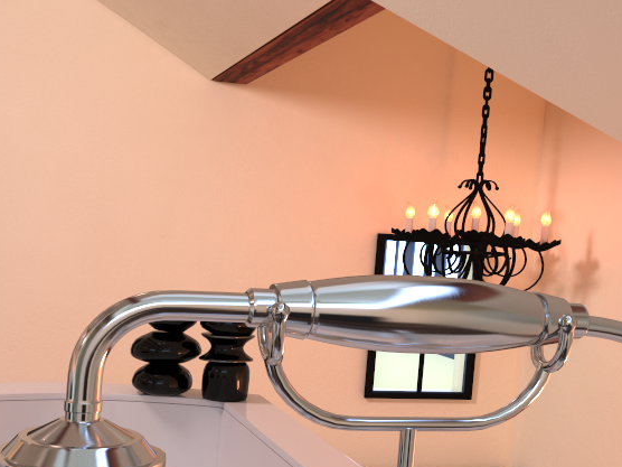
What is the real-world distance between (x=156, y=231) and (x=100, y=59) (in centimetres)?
62

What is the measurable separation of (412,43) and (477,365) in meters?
1.28

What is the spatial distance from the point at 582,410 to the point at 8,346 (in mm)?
2042

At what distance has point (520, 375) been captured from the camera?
3.98 m

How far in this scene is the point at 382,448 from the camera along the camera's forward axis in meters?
3.83

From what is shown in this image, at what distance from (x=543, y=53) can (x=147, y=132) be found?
209 centimetres

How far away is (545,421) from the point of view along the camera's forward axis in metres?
3.78

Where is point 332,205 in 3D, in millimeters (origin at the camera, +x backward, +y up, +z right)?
(-3730, 104, 82)

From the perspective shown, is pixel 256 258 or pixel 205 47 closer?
pixel 205 47

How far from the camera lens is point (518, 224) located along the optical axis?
367 cm

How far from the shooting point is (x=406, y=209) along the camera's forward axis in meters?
3.60

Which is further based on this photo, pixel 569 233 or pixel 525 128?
pixel 525 128

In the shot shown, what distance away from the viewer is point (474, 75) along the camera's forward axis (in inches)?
153

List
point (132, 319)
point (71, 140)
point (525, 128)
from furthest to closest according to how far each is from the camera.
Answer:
point (525, 128) > point (71, 140) > point (132, 319)

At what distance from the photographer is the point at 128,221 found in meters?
3.51

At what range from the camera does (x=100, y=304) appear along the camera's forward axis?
11.4ft

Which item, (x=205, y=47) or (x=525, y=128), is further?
(x=525, y=128)

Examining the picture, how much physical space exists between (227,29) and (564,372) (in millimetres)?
1789

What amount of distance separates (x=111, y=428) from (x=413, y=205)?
3.50 m

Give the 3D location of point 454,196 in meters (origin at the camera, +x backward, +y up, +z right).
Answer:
(-3.88, 0.14, 0.56)

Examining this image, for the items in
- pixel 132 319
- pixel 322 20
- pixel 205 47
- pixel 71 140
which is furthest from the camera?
pixel 71 140

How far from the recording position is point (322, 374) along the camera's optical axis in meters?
3.74

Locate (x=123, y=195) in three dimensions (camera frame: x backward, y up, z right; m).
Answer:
(-3.50, 0.13, -0.66)
